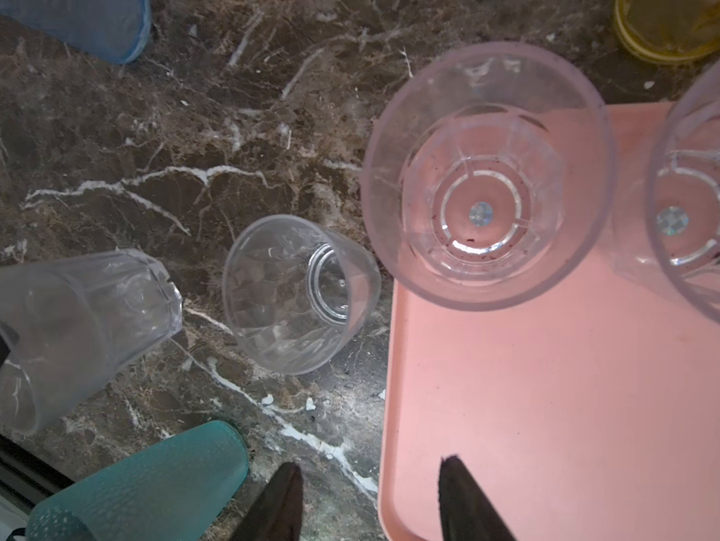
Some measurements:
Looking down the gripper's axis, the fingertips are behind the salmon-pink rectangular tray @ (x=643, y=436) by 0.064 m.
Seen from the wrist camera, the salmon-pink rectangular tray @ (x=643, y=436) is offset from the fingertips by 0.151 m right.
